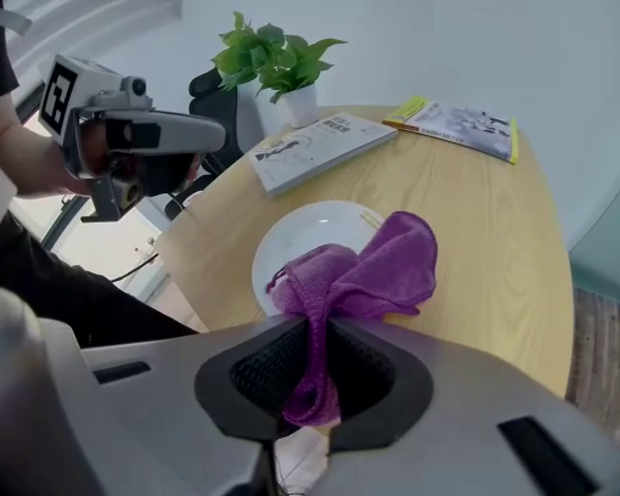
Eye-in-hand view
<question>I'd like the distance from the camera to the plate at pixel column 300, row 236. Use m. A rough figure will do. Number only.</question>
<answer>0.22</answer>
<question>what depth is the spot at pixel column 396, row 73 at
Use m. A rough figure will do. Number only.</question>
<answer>0.48</answer>
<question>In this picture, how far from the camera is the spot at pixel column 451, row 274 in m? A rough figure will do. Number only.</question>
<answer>0.14</answer>
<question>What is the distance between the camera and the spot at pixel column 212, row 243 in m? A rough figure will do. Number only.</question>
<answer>0.27</answer>
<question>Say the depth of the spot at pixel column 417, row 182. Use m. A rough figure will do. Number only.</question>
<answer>0.21</answer>
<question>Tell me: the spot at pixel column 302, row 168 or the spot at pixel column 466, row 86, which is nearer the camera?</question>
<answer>spot at pixel column 302, row 168</answer>
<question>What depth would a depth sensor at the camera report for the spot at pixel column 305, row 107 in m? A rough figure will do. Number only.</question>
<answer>0.37</answer>
